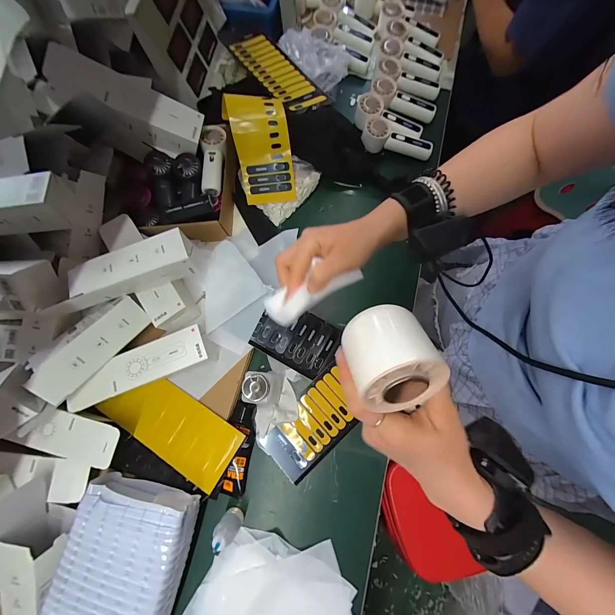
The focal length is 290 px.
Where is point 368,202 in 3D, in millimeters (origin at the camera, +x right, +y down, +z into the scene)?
(136, -233, 649)

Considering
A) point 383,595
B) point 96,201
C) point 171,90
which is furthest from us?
point 383,595

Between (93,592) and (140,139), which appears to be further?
(140,139)

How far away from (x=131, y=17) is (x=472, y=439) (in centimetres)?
79.1

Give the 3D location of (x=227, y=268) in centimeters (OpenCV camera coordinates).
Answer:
(-15.8, -7.6, 57.5)

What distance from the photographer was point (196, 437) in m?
0.508

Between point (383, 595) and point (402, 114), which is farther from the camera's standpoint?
point (383, 595)

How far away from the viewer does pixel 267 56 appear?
2.152ft

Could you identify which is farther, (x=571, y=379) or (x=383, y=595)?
(x=383, y=595)

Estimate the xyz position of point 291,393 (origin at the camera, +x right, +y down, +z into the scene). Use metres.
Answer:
(-0.030, 0.161, 0.550)

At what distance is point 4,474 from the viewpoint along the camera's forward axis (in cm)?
45.2

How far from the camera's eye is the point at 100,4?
540mm

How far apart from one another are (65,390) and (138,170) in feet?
1.510

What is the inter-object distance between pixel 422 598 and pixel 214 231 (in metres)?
1.395

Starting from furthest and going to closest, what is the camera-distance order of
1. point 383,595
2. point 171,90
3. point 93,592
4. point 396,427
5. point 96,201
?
point 383,595 > point 171,90 > point 96,201 > point 93,592 > point 396,427

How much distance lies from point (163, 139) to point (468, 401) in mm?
711

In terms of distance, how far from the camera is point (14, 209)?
0.429 m

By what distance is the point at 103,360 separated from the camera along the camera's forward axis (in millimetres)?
488

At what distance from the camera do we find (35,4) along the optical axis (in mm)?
574

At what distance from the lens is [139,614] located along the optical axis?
1.305ft

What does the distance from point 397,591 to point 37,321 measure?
137.6 cm

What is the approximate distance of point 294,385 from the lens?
553mm

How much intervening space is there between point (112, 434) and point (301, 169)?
1.969 feet
